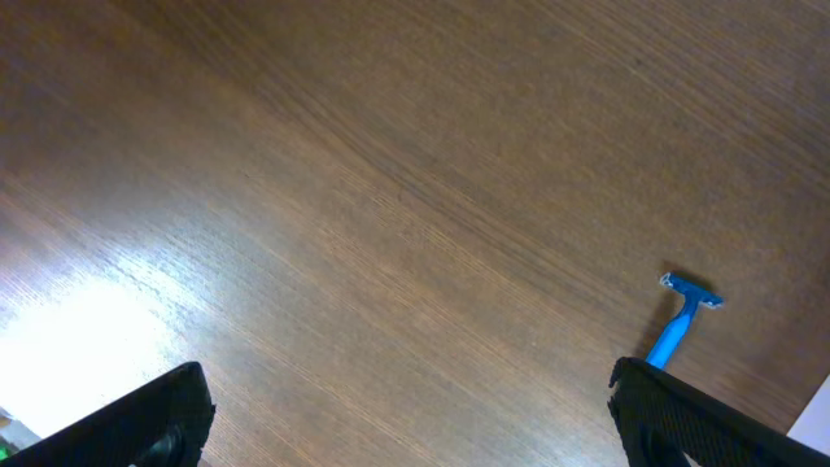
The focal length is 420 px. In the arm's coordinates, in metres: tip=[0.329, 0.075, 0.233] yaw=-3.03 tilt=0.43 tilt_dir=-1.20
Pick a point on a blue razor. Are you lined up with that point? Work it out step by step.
Blue razor: pixel (698, 296)
Going straight down, the gripper lands at: (451, 265)
Offset right in the image ~ 0.182 m
Offset up in the image ~ -0.018 m
Image right, in the arm's axes = (cos(yaw), sin(yaw)) = (cos(-3.03), sin(-3.03)) = (-0.994, -0.111)
Image up, in the arm's axes = (-sin(yaw), cos(yaw)) = (0.111, -0.994)
Move = offset right * image right + offset up * image up = 0.182 * (-0.994, -0.111) + (-0.018) * (0.111, -0.994) = (-0.183, -0.002) m
Target = tip + move = (0.329, 0.075) + (-0.183, -0.002) = (0.146, 0.073) m
Distance to move = sqrt((-0.183)**2 + (-0.002)**2) = 0.183 m
Lined up (within 0.02 m)? 0.183 >= 0.02, so no
